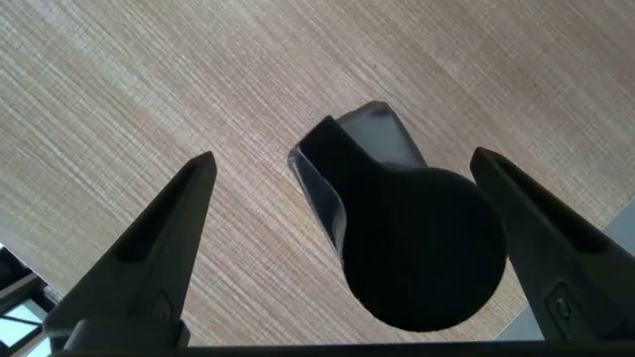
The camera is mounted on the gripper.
Prompt: Is pixel [532, 273] set back farther from the camera than the small dark bottle near [417, 247]? Reply YES or NO.
Response: YES.

Prompt: Which sits closer to the camera, pixel [0, 272] or pixel [17, 159], in this frame?
Response: Pixel [17, 159].

Prompt: Can you tell how far pixel [316, 316] is from the camera?
Response: 7.6 in.

